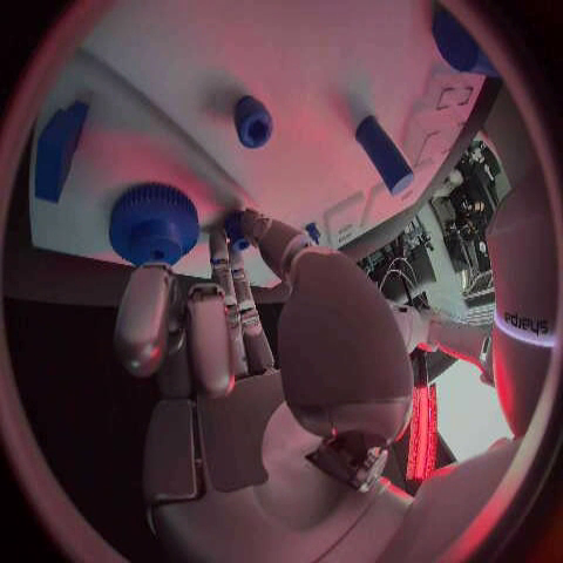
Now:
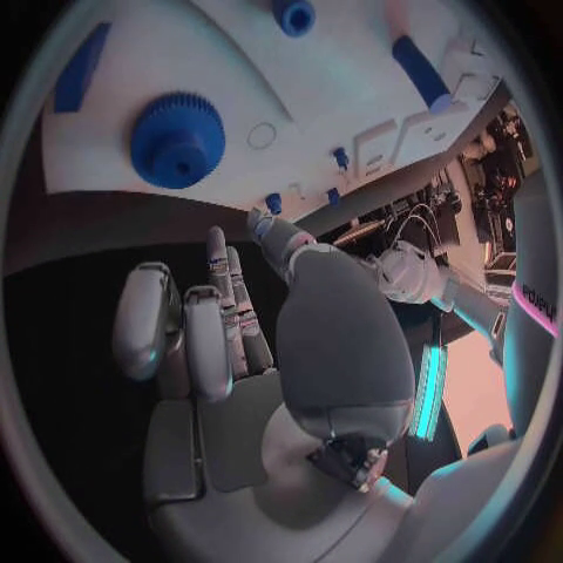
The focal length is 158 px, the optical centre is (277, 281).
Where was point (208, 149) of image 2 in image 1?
[182, 237]
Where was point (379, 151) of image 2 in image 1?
[349, 221]
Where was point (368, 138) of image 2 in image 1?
[338, 212]
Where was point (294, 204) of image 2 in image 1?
[271, 274]
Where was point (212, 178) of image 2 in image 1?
[189, 256]
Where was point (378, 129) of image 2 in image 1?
[346, 202]
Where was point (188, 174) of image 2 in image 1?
[163, 259]
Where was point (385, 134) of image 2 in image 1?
[353, 205]
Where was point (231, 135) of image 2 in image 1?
[206, 220]
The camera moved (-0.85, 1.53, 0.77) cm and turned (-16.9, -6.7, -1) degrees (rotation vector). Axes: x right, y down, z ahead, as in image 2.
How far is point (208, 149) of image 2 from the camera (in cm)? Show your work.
Match in image 1: (182, 237)
Lens distortion: too large to triangulate
Depth by eye ≈ 7.7 cm
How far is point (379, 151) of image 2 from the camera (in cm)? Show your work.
Match in image 1: (349, 221)
Lens distortion: too large to triangulate
Depth by eye ≈ 15.8 cm
